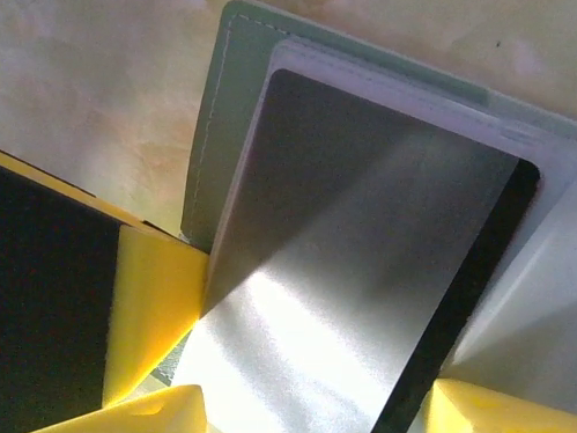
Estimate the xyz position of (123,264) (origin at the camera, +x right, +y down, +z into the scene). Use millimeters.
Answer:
(-30, 9, 82)

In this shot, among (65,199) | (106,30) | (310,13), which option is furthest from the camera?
(106,30)

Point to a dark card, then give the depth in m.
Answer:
[362,284], 0.091 m

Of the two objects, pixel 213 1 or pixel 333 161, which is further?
pixel 213 1

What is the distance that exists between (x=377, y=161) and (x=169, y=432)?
0.060m

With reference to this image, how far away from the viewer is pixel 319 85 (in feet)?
0.306

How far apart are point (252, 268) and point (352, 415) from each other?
40mm

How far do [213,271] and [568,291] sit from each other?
7.6 cm

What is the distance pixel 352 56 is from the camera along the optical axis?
0.315ft

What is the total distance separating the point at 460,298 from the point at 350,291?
2.2cm

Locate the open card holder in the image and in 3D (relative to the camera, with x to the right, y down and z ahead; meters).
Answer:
(217, 145), at (-0.018, -0.018, 0.116)

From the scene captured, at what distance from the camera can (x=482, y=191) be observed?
80 millimetres

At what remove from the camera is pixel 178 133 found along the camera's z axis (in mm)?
123

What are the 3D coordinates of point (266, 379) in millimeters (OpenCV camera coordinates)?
(-5, 39, 108)

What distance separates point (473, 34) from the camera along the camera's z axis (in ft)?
0.277

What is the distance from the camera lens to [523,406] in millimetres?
73

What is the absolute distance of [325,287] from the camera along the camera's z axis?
0.312 ft

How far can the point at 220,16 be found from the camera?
0.367 feet
